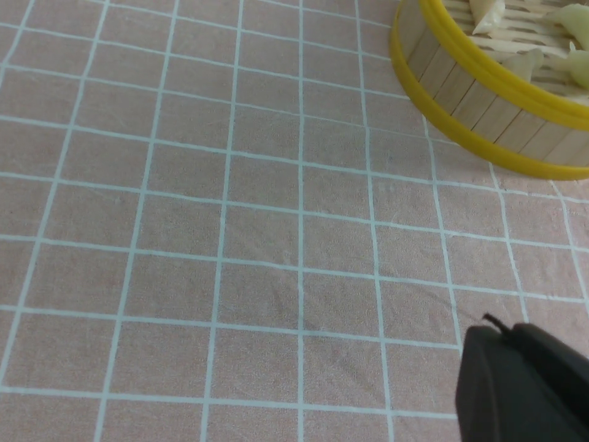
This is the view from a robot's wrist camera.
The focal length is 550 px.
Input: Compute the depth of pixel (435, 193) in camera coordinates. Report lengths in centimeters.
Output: About 39.7 cm.
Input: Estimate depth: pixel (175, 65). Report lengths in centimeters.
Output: Roughly 40.0 cm from the viewpoint.
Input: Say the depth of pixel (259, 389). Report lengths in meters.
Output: Its depth is about 0.294 m.
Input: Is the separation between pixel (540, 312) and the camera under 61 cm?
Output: Yep.
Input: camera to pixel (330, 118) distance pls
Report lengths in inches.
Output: 16.1 in or so.
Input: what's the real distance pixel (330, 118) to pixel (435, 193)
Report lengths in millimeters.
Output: It's about 94 mm.
